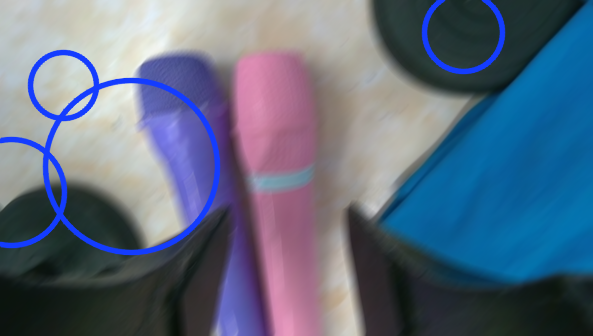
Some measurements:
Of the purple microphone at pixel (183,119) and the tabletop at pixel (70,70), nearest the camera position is the purple microphone.
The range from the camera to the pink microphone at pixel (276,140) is 15.2 centimeters.
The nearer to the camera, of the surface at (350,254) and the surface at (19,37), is the surface at (350,254).
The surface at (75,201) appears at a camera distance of 20.0 centimeters.
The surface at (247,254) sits 18.5 centimeters from the camera.
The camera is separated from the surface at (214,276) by 11.5 centimeters.
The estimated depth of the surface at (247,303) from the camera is 18.5 centimeters.
